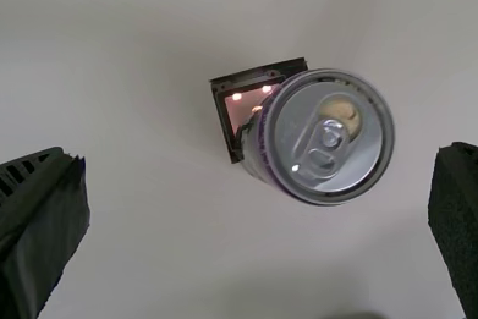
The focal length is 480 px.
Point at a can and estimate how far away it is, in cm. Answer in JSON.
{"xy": [317, 139], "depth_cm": 19.2}
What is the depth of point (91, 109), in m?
0.32
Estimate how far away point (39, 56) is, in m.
0.32
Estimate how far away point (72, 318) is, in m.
0.31
